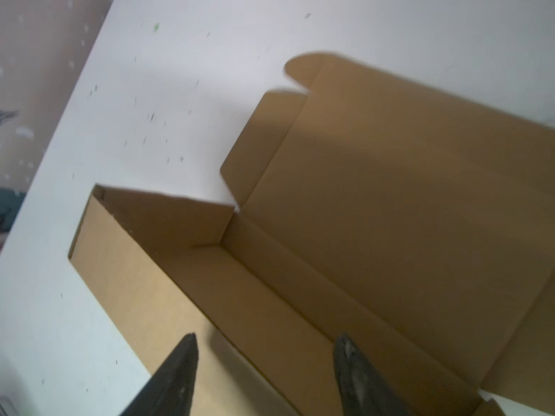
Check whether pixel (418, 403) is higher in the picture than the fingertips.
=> No.
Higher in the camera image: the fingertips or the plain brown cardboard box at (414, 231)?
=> In the camera image, the plain brown cardboard box at (414, 231) appears higher than the fingertips.
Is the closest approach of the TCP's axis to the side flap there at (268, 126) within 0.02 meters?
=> No.
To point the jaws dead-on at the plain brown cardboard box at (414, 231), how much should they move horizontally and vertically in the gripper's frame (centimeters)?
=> Move 14.7 centimeters to the right and 3.5 centimeters down.
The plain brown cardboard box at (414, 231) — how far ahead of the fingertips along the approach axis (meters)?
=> Roughly 0.135 meters.
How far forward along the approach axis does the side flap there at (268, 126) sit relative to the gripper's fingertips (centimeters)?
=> Approx. 25.9 centimeters.
